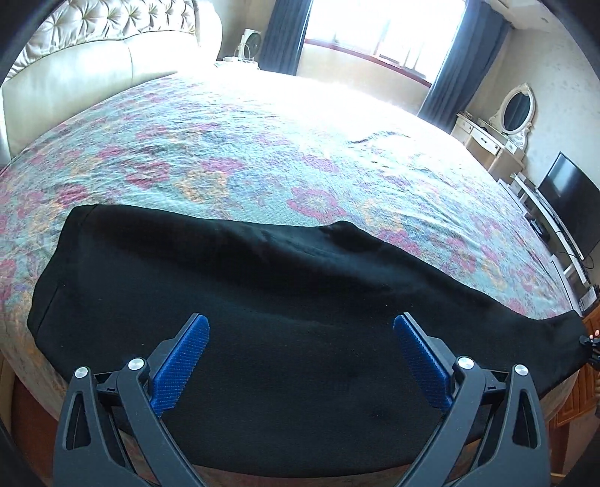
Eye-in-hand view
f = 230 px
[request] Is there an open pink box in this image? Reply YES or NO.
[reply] NO
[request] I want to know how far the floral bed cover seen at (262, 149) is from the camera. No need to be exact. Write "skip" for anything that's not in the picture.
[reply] About 37 cm
